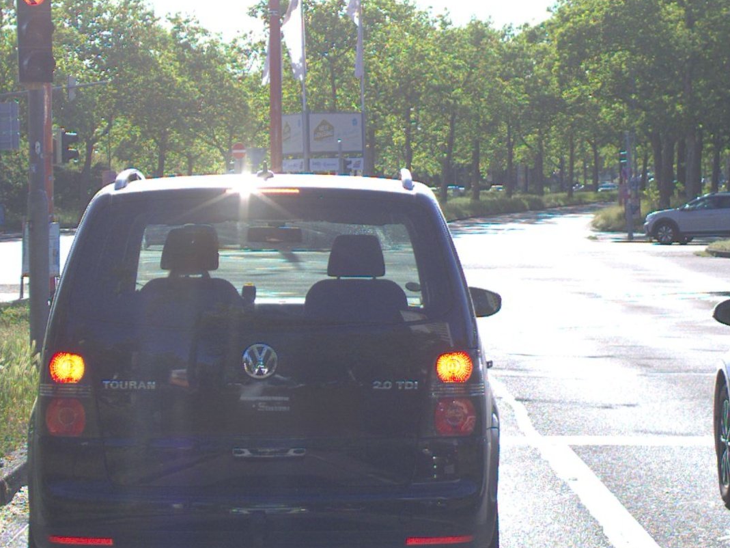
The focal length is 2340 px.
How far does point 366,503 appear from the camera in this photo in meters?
7.96

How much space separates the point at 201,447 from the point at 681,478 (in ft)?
18.9

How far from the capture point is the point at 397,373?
806cm

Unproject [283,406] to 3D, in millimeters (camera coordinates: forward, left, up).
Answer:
(8030, 278, -453)

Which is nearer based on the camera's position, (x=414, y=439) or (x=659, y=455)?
(x=414, y=439)

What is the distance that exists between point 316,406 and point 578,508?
4123mm

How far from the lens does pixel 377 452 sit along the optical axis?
26.2 ft

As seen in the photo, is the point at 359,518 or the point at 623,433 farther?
the point at 623,433

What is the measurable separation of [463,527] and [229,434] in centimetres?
86

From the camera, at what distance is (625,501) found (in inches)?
473

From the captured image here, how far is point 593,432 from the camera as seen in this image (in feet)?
51.2

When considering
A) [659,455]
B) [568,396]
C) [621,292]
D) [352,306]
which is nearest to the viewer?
[352,306]

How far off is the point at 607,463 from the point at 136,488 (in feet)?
20.8

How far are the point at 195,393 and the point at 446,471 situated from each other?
0.90 meters

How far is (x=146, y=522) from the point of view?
26.4ft

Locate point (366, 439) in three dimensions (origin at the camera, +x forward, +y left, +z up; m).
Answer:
(8.01, 0.00, -0.56)

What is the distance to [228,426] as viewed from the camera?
8071 mm

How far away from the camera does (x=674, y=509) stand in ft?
38.5

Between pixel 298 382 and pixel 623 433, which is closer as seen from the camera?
pixel 298 382

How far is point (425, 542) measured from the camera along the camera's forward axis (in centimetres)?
802

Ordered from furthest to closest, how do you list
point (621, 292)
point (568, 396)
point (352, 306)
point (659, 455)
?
point (621, 292)
point (568, 396)
point (659, 455)
point (352, 306)

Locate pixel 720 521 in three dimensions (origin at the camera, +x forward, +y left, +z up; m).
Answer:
(11.44, -1.73, -1.19)

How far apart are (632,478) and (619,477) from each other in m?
0.12
